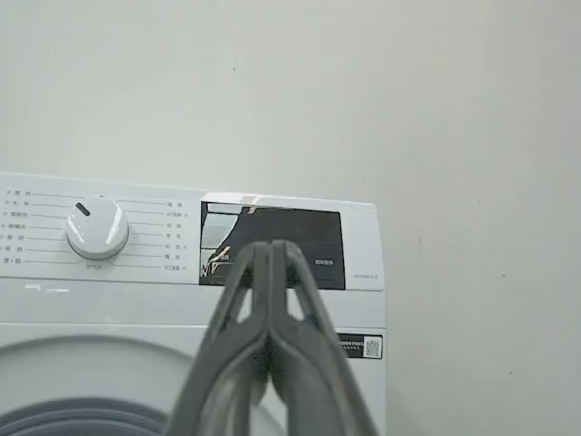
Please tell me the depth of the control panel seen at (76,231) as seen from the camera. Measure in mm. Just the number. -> 448
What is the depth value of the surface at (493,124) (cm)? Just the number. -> 120.2
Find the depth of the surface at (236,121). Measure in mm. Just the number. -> 1079
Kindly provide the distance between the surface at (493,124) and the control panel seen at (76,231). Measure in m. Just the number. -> 1.051
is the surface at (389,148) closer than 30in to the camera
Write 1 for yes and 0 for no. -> 0
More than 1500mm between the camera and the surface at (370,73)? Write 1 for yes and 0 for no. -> 0
